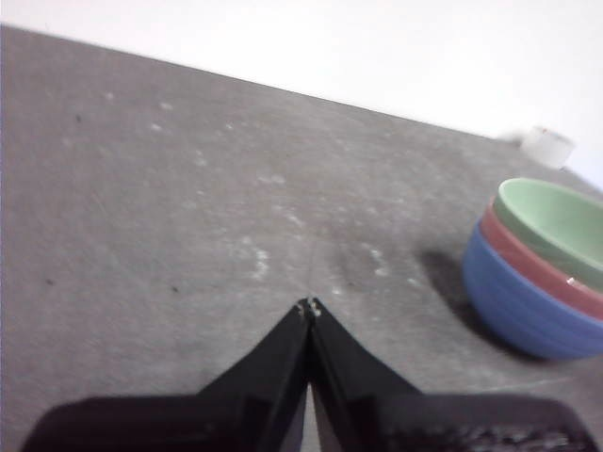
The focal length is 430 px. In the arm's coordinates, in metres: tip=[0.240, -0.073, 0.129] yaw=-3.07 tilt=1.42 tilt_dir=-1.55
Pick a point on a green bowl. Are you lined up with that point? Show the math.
Green bowl: at (558, 226)
Where the gripper would land, going straight down: below the image
Gap right in the image ~ 0.266 m
Gap up in the image ~ 0.263 m
Image right, in the arm's axes = (cos(yaw), sin(yaw)) = (cos(-3.07), sin(-3.07)) = (-0.997, -0.072)
Image up, in the arm's axes = (-sin(yaw), cos(yaw)) = (0.072, -0.997)
Move = gap right * image right + gap up * image up = 0.266 * (-0.997, -0.072) + 0.263 * (0.072, -0.997) = (-0.246, -0.281) m
New position = tip + move = (0.240, -0.073) + (-0.246, -0.281) = (-0.006, -0.354) m
Distance to move = sqrt((-0.246)**2 + (-0.281)**2) = 0.373 m
Lined up (within 0.02 m)? 0.373 >= 0.02, so no
